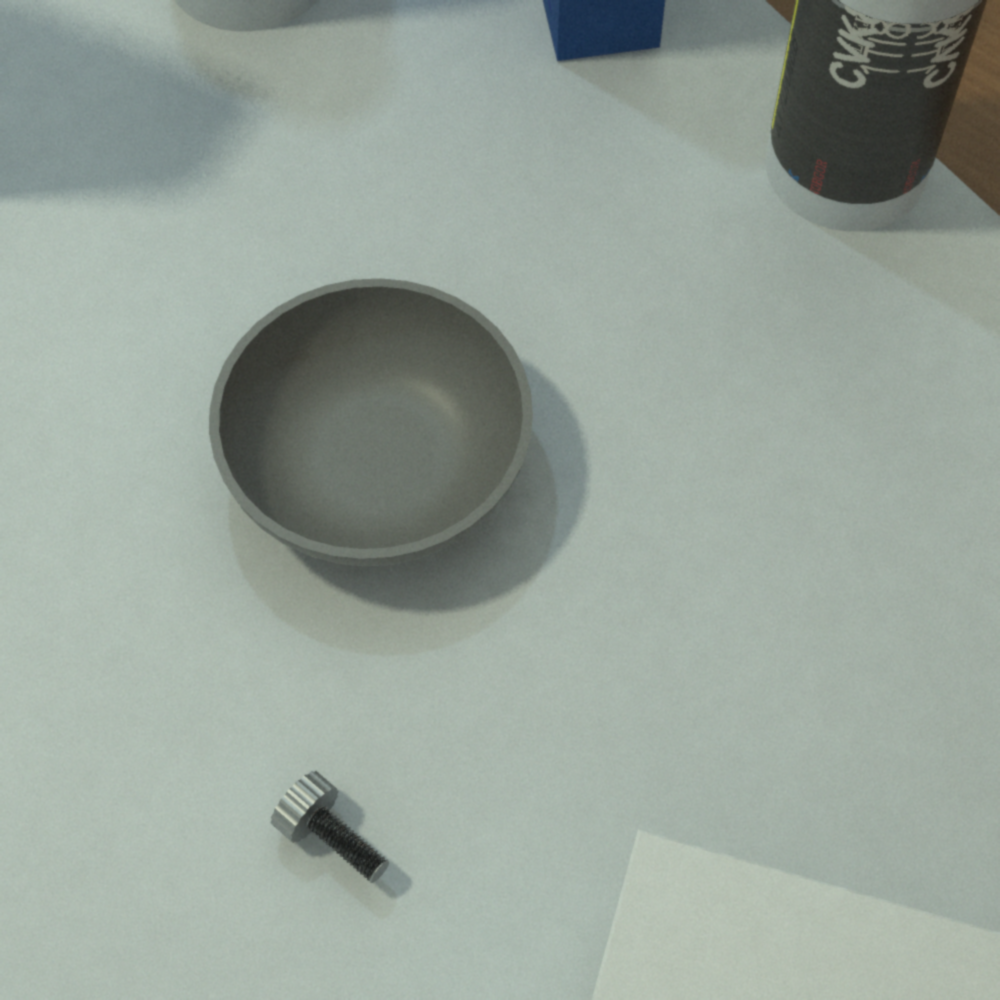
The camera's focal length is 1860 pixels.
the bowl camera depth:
23 in.
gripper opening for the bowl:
4 in.
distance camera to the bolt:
20 in.
